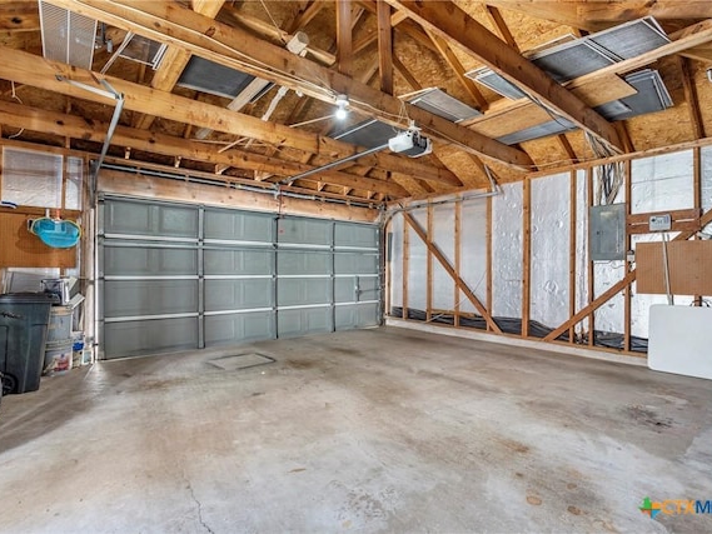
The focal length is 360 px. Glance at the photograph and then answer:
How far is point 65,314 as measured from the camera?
3.93 m

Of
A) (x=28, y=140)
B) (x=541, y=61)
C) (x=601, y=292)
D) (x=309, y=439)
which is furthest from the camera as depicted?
(x=601, y=292)

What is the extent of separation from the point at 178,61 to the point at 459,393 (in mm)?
3820

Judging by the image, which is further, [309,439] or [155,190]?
[155,190]

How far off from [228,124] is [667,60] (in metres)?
4.58

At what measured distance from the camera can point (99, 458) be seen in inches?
86.2

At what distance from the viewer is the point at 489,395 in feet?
11.3

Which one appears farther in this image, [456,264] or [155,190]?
[456,264]

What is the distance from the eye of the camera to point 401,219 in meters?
7.83

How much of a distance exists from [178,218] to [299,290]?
7.90 feet

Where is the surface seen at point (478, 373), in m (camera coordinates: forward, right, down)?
(4.21, 1.41, 1.23)

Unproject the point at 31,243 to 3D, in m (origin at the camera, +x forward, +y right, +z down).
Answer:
(4.12, -3.81, -0.28)

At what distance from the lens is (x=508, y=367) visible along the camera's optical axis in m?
4.50

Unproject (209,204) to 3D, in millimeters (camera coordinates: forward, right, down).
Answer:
(5635, -2321, -988)

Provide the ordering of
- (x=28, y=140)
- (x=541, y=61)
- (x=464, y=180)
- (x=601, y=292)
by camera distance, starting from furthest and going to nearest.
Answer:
(x=464, y=180) > (x=601, y=292) > (x=28, y=140) > (x=541, y=61)

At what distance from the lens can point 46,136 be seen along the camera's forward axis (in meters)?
4.36

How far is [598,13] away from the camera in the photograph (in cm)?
253

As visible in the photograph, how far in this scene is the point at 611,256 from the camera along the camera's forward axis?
4983mm

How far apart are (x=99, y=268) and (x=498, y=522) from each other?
202 inches

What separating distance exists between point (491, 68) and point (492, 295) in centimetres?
423

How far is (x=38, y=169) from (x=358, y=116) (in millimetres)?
3920

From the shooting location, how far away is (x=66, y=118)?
3.79 meters

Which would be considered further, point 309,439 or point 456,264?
point 456,264
